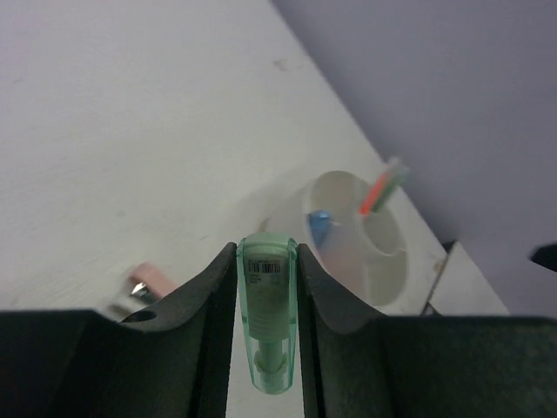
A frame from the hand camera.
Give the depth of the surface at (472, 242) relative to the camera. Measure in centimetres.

63.8 centimetres

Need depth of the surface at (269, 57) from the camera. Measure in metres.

0.544 metres

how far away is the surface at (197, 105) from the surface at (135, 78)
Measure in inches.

2.9 inches

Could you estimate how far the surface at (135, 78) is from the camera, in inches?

14.7 inches

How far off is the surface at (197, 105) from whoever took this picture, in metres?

0.411 metres

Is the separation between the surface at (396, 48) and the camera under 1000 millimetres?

yep

